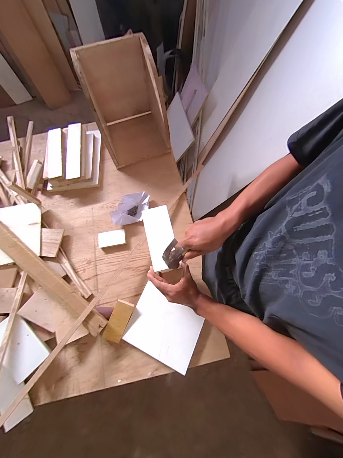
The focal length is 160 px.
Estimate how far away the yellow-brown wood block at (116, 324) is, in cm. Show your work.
Edge pixels: (127, 301), (109, 341)
Physical span ≈ 15.4 cm
Span in pixels = √((127 - 109)² + (341 - 301)²) = 44 px
Depth = focal length × physical span / span in pixels = 160 × 15.4 / 44 = 56.0 cm
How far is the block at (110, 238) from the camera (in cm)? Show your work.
Edge pixels: (98, 241), (125, 236)
Physical span ≈ 11.7 cm
Span in pixels = √((125 - 98)² + (241 - 236)²) = 27 px
Depth = focal length × physical span / span in pixels = 160 × 11.7 / 27 = 69.3 cm
